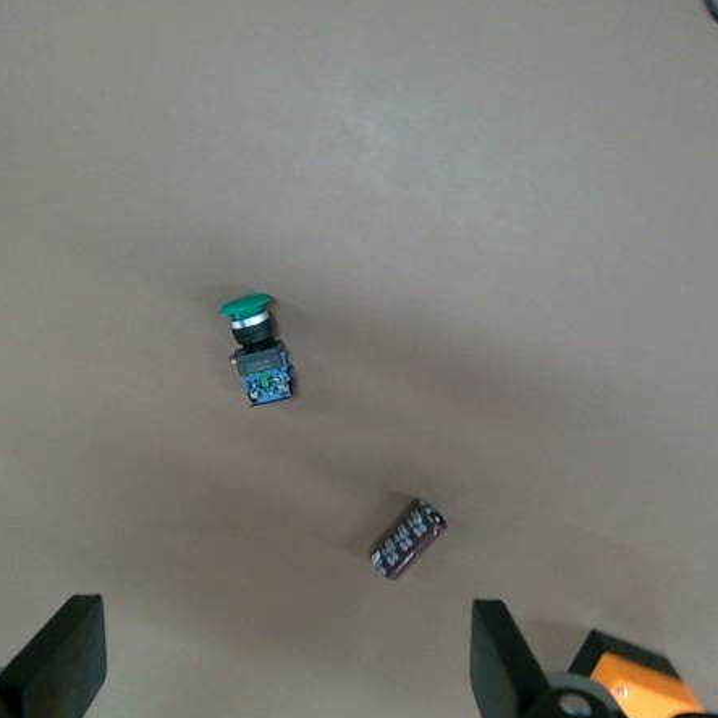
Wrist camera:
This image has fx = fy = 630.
how much do we translate the arm in the plane at right angles to the fingers to target the green cap
Answer in a sentence.
Centering the claw on the green cap means moving it 0.046 m to the left and 0.085 m up.
In the direction the gripper is pointing, how far off is the green cap? Answer in a sentence.
Moving straight along its axis, the tool tip reaches the level of the green cap after 0.294 m.
